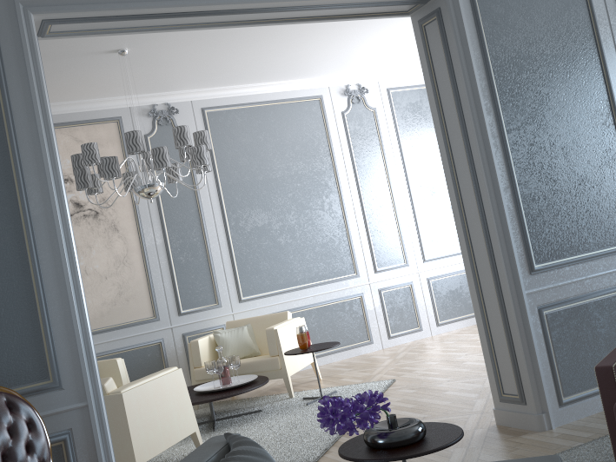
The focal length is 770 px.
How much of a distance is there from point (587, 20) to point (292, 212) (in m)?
3.68

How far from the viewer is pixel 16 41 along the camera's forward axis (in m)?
2.90

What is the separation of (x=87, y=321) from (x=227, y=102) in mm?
4589

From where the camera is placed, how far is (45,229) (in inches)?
113

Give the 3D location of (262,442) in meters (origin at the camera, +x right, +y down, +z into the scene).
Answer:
(-0.27, 1.25, 4.58)

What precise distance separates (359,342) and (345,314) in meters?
0.31

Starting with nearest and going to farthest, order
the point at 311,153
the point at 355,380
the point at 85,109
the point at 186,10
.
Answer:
the point at 186,10 → the point at 355,380 → the point at 85,109 → the point at 311,153

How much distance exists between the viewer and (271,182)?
7329mm

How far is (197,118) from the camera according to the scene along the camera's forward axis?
708 cm

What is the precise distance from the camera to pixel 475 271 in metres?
4.01

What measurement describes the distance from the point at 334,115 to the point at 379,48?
99 centimetres

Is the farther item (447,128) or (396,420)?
(447,128)

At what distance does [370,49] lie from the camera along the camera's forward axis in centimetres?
694

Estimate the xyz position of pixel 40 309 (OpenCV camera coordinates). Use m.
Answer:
(-1.00, 0.29, 2.82)

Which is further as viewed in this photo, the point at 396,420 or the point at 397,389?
the point at 397,389

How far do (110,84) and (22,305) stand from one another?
3797 millimetres

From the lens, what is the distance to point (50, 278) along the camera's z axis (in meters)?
2.86

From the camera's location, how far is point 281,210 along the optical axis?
24.1 feet

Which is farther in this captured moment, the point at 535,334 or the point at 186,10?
the point at 535,334

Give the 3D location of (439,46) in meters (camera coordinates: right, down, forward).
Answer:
(0.67, -0.95, 3.98)

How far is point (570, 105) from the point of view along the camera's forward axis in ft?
13.5

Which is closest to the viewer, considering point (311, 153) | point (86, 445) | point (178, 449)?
point (86, 445)

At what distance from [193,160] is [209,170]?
0.38m
